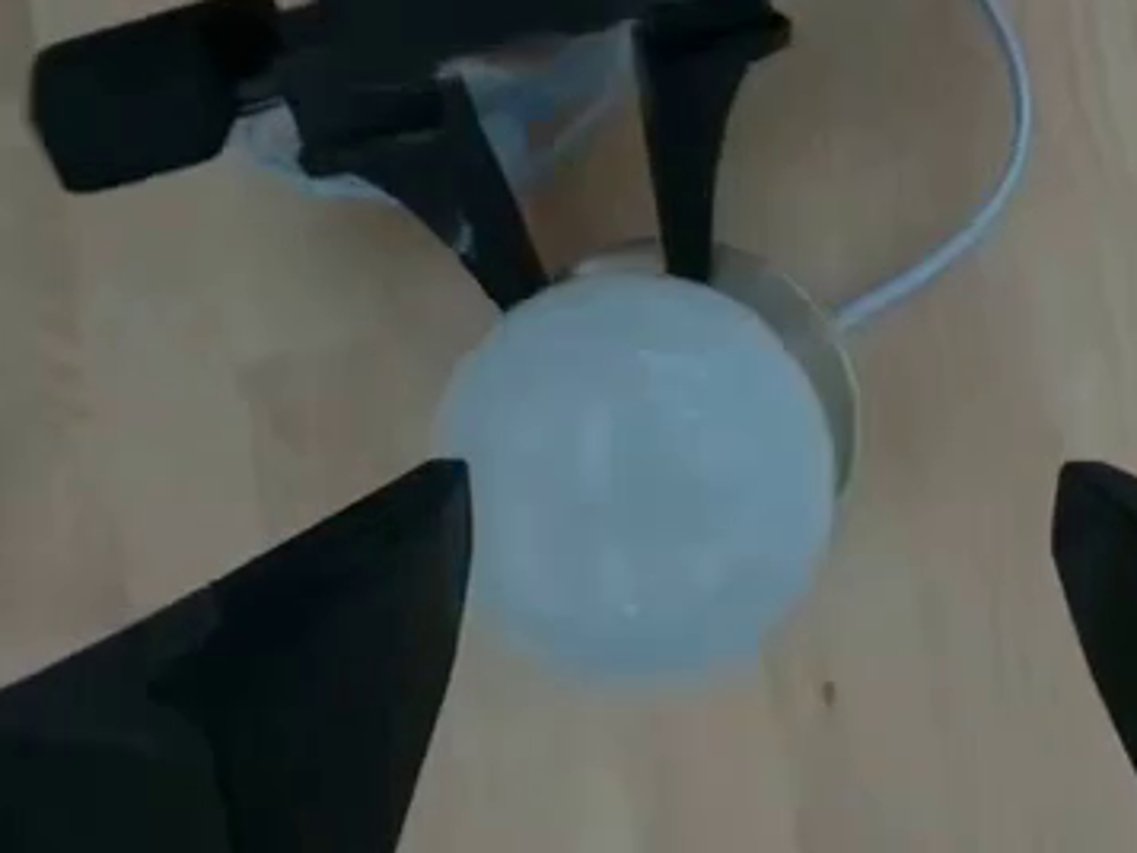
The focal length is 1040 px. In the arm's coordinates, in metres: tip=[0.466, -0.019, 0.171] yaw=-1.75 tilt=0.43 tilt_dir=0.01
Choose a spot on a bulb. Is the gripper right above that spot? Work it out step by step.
Bulb: pixel (641, 472)
Going straight down, the gripper lands at: (756, 458)
Gap right in the picture ~ -0.017 m
Gap up in the picture ~ -0.002 m
Picture right, in the arm's axes = (cos(yaw), sin(yaw)) = (cos(-1.75), sin(-1.75)) = (-0.178, -0.984)
Picture up, in the arm's axes = (-sin(yaw), cos(yaw)) = (0.984, -0.178)
Move = gap right * picture right + gap up * picture up = -0.017 * (-0.178, -0.984) + (-0.002) * (0.984, -0.178) = (0.001, 0.017) m
New position = tip + move = (0.466, -0.019) + (0.001, 0.017) = (0.467, -0.002) m
Length of the move = sqrt(0.001**2 + 0.017**2) = 0.017 m
Lined up (within 0.02 m)? 0.017 < 0.02, so yes
